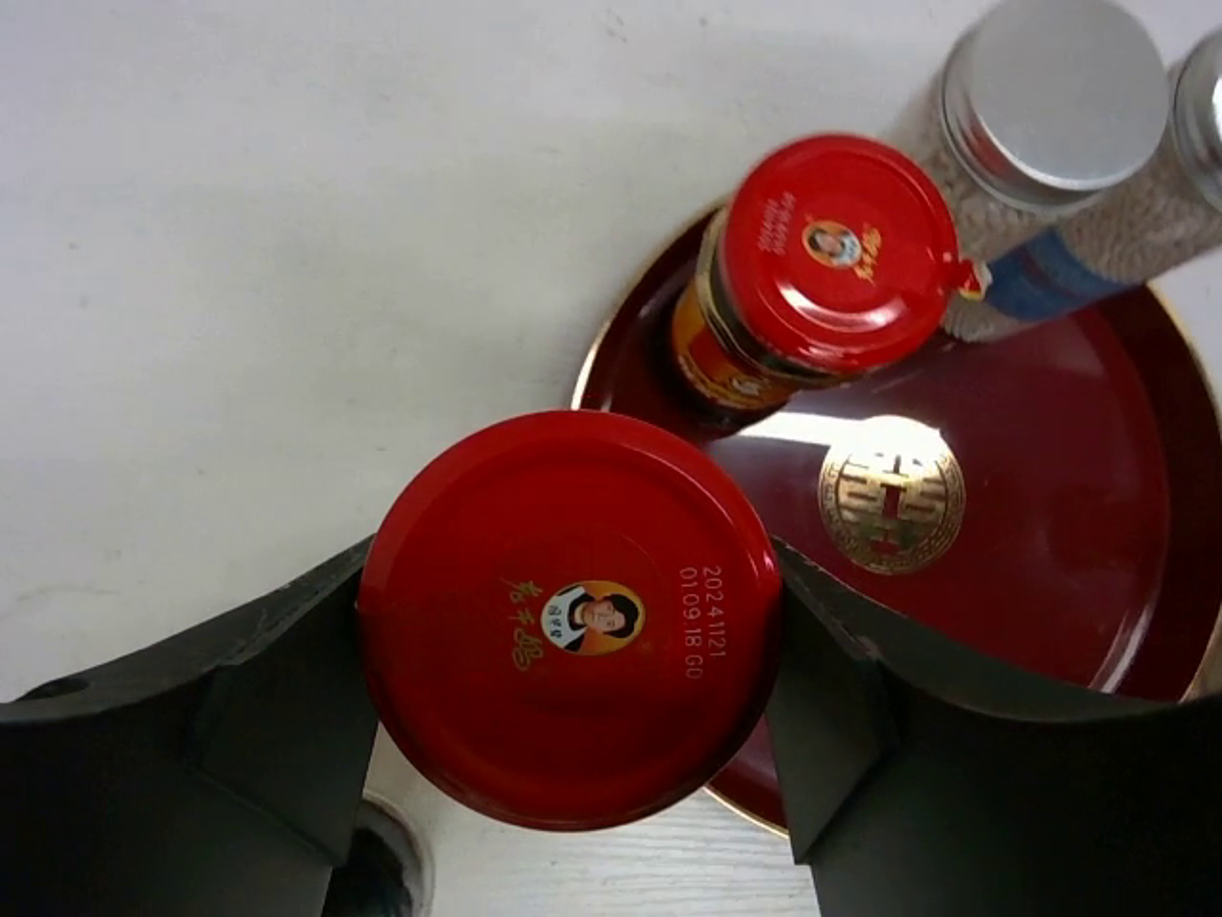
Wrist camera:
How distant is the tray at (x=1072, y=486) from the red-lidded jar at (x=569, y=583)? Tell me briefly. Around 32.9 centimeters.
Ignore everything else; how wide is the red-lidded jar at (x=569, y=583)? Tell me briefly. Just about 6.4 centimeters.
Which one is more distant from the lens: the tray or the red-capped jar at (x=829, y=268)? Tell me briefly. The tray sits farther back.
